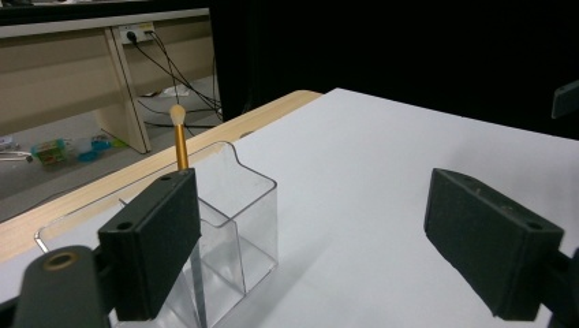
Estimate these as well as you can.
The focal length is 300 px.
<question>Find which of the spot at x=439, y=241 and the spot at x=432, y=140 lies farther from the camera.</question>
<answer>the spot at x=432, y=140</answer>
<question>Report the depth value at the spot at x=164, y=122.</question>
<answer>81.6 inches</answer>
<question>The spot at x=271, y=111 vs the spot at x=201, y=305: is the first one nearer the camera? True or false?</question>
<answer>false</answer>
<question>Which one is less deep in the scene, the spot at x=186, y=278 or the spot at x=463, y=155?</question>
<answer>the spot at x=186, y=278</answer>
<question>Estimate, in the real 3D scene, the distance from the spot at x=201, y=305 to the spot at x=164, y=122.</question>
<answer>82.2 inches</answer>
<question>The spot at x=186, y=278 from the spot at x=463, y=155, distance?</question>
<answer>15.6 inches</answer>
